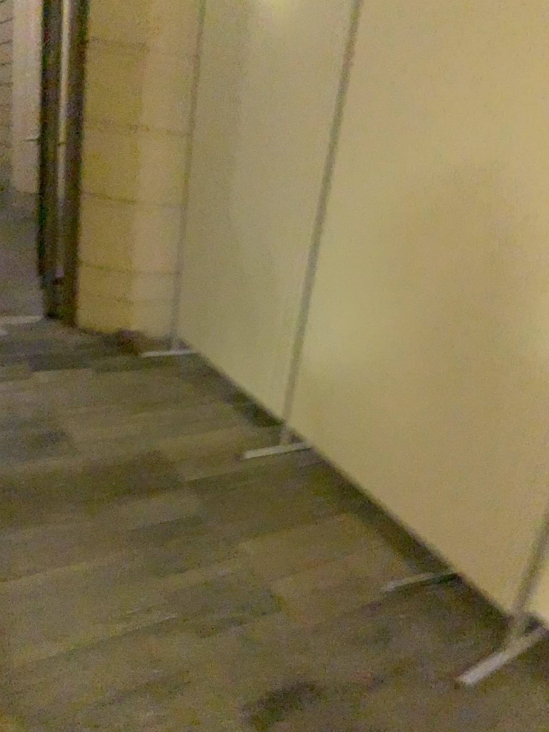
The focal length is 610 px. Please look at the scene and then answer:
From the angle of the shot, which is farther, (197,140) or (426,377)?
(197,140)

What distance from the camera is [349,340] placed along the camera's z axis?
88.6 inches

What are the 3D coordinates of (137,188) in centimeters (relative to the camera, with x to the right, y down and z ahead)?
(-79, -98, 352)

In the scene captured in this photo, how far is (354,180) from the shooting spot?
2.17 metres

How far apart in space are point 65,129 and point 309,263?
2015 mm

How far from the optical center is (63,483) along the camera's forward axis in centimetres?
219

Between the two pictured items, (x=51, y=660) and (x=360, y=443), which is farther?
(x=360, y=443)

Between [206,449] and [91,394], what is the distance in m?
0.71

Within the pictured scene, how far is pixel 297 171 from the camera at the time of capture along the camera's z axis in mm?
2467

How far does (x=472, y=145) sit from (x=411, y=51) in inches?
16.3

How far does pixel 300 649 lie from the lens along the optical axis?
1.63 m

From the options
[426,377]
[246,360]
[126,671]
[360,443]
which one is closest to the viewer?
[126,671]

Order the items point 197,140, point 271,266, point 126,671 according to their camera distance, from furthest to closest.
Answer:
point 197,140 > point 271,266 > point 126,671

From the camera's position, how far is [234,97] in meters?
2.84

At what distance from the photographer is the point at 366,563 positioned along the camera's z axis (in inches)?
79.5

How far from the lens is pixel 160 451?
8.27 feet

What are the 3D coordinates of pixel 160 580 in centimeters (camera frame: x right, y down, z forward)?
(-34, 66, 180)

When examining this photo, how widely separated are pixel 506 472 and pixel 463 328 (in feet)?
1.39

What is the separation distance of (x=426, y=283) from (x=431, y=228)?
0.17 meters

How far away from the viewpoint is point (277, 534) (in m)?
2.10

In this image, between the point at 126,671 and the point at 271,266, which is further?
the point at 271,266

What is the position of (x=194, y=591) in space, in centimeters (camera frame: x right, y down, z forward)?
(-23, 69, 178)

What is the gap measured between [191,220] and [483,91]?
1.96 m
